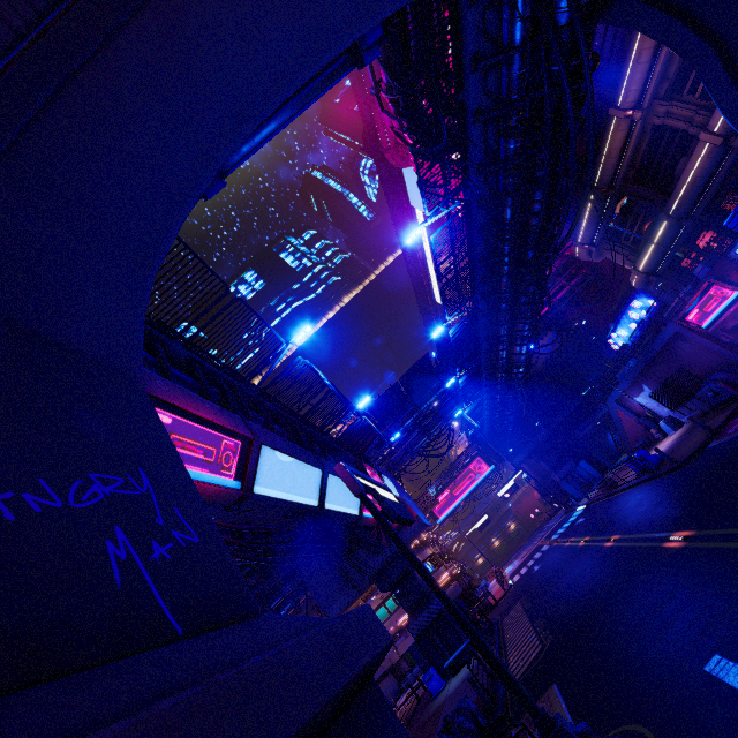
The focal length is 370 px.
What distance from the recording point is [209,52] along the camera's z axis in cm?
650

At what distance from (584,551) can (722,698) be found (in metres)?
18.0

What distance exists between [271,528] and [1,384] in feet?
26.5

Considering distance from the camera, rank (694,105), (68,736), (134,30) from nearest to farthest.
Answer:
(68,736)
(134,30)
(694,105)

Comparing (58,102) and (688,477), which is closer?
(58,102)

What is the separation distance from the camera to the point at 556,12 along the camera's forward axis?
9898 mm

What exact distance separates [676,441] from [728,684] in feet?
74.1

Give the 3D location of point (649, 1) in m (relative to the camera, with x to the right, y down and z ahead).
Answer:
(7.97, -10.42, 10.47)

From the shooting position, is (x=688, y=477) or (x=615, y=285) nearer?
(x=688, y=477)

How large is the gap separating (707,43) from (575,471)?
4173 cm

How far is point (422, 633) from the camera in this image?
24.7 m

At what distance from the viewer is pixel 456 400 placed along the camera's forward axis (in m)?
38.9

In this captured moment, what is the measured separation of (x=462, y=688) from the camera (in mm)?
18219

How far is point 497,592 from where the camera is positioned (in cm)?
3828

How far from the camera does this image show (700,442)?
18.2 m

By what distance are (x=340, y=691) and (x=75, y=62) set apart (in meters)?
7.28

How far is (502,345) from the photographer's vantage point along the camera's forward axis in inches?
1020

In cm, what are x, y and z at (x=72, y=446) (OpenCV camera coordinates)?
(-272, 71, 338)

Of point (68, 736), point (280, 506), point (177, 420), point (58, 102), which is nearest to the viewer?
point (68, 736)

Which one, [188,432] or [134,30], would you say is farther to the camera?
[188,432]

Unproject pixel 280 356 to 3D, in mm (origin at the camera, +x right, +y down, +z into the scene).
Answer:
(-3336, -458, 13953)

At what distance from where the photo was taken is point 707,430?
18.1 metres

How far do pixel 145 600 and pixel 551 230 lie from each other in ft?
58.4
